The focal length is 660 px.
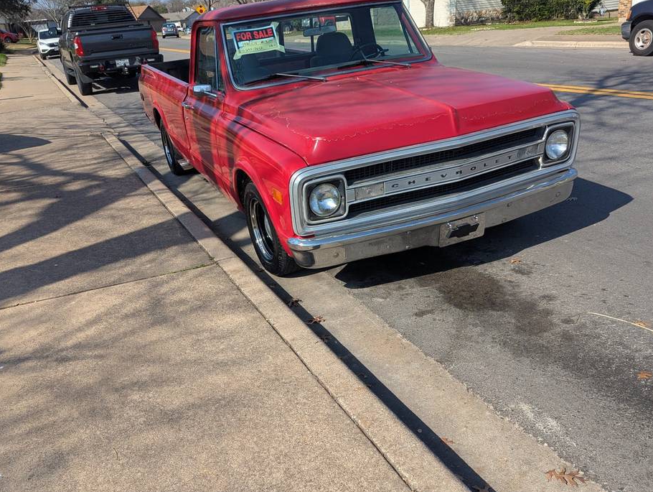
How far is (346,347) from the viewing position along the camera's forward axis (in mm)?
3988

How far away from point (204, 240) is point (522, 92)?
2.82m

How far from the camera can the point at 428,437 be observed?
313 centimetres

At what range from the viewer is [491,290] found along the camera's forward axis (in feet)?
14.9

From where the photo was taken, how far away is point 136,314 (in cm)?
445

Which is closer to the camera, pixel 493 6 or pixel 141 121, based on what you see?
pixel 141 121

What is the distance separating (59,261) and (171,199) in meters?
1.68

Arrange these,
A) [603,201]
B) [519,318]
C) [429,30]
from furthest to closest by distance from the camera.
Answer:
[429,30]
[603,201]
[519,318]

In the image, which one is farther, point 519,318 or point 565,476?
point 519,318

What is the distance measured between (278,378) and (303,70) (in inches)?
109

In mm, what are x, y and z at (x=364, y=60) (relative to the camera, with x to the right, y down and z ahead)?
(312, -1512, 5446)

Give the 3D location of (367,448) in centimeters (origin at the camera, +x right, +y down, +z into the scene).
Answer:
(19, 91, 296)

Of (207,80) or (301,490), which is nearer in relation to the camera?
(301,490)

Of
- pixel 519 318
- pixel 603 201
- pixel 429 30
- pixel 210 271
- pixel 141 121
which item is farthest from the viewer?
pixel 429 30

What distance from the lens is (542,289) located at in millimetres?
4488

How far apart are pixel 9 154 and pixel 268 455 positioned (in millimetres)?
8634

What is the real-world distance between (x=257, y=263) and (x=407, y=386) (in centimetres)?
221

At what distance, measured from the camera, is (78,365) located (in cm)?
386

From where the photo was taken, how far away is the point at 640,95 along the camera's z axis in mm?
10460

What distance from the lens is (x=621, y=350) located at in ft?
12.0

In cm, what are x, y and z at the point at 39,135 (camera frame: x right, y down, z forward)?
(-498, -192, 1141)

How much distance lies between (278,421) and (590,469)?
56.0 inches

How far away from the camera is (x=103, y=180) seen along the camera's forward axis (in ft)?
26.4
